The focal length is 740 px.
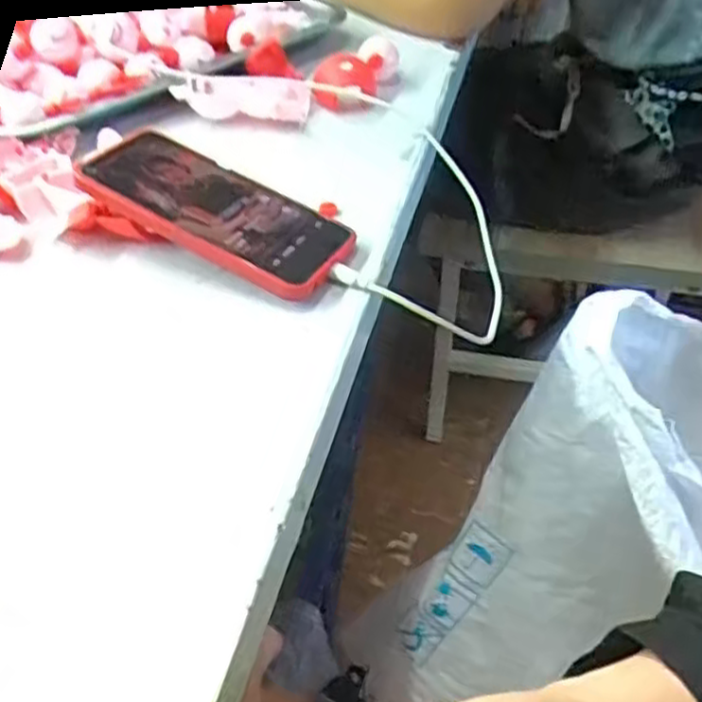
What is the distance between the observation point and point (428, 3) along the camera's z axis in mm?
700

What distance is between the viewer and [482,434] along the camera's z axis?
1.23m

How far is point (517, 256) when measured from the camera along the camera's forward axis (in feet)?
3.07

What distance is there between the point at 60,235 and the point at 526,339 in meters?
0.89

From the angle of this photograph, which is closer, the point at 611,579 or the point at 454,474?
the point at 611,579

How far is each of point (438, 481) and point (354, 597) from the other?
22.7 cm

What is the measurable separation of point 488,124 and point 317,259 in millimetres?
616

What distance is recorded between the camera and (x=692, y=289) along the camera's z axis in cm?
91.8

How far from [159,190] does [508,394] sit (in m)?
0.78

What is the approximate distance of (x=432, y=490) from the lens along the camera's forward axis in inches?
46.17

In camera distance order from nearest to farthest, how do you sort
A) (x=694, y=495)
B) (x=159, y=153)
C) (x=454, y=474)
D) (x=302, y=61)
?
(x=159, y=153) < (x=694, y=495) < (x=302, y=61) < (x=454, y=474)

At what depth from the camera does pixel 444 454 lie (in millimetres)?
1248

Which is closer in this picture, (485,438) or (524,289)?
(524,289)

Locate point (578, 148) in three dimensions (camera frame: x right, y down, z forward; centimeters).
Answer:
(26.2, -23.4, 85.4)

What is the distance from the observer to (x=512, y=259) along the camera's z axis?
94.2 centimetres

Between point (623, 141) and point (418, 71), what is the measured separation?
295 mm

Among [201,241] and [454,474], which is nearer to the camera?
[201,241]

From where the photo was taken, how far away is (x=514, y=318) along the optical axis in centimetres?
118.8

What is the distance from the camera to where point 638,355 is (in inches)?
25.06

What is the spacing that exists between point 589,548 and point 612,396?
0.477 feet

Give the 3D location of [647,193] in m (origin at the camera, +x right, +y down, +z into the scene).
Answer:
(0.367, -0.195, 0.917)

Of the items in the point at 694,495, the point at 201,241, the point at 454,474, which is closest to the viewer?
the point at 201,241

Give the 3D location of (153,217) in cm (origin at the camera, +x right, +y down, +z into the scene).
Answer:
(-11.5, -7.8, 43.2)
